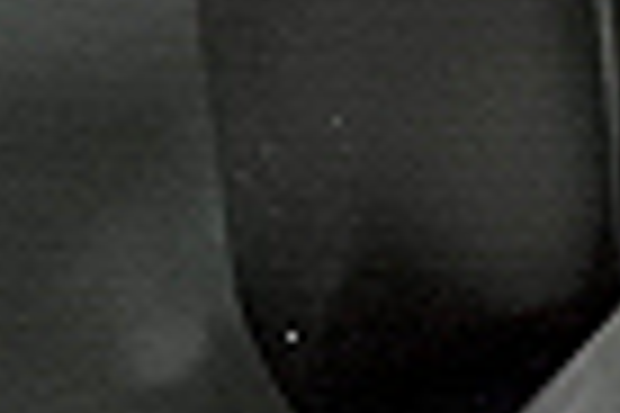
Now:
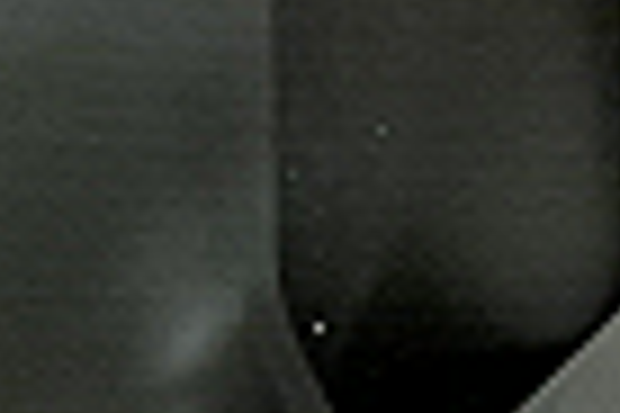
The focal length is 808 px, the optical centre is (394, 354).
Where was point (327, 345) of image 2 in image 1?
[299, 353]
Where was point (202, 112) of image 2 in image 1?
[135, 134]
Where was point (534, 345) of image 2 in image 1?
[516, 324]
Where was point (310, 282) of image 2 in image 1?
[274, 290]
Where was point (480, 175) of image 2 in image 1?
[445, 154]
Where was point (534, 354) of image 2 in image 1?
[516, 333]
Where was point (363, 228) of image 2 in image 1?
[326, 226]
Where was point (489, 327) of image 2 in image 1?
[468, 312]
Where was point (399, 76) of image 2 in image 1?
[350, 58]
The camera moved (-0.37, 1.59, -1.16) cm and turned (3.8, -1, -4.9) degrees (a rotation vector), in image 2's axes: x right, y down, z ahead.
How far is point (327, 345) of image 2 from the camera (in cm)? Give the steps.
Match in image 1: (299, 353)
Lens distortion: small
With the camera's turn undone = (299, 353) rotated by (-3.8, 1, 4.9) degrees = (311, 399)
Shift in y = 399 − 345 = 54 px
Pixels from centre = 399 − 354 = 45 px
Depth = (focal length × move down − pixels from centre × move ahead) / shift = (808 × 1.59 − 45 × (-1.16)) / 54 = (1284.72 − (-52.2)) / 54 = 1336.92 / 54 = 24.8 cm
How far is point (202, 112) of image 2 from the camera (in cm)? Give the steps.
Match in image 1: (135, 134)
Lens distortion: small
With the camera's turn undone = (135, 134) rotated by (-3.8, 1, 4.9) degrees = (172, 171)
Shift in y = 171 − 112 = 59 px
Pixels from centre = 171 − 354 = -183 px
Depth = (focal length × move down − pixels from centre × move ahead) / shift = (808 × 1.59 − (-183) × (-1.16)) / 59 = (1284.72 − 212.28) / 59 = 1072.44 / 59 = 18.2 cm
